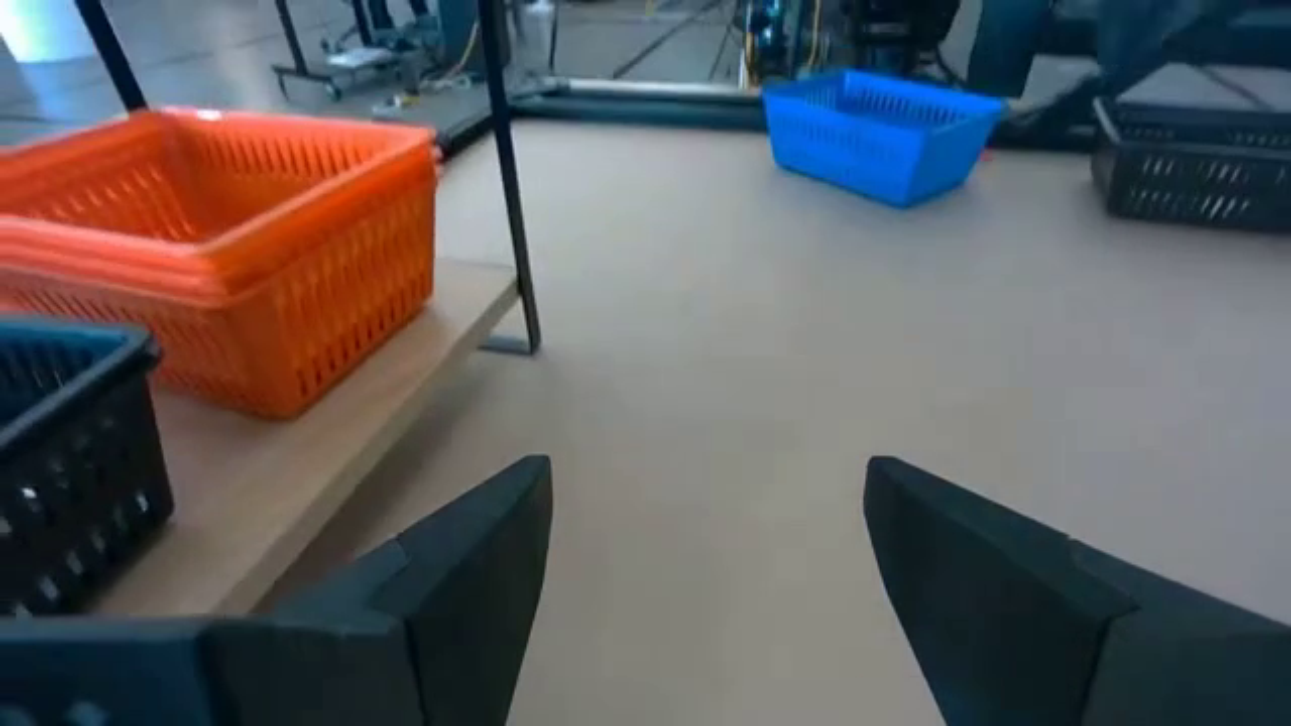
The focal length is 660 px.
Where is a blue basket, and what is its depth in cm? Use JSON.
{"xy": [880, 134], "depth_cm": 46.1}
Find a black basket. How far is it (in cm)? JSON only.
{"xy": [87, 503], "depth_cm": 16.3}
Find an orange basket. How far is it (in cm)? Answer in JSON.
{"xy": [208, 204], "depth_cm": 30.9}
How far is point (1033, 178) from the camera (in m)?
0.523
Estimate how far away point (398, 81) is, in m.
3.754
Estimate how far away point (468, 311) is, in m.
0.289
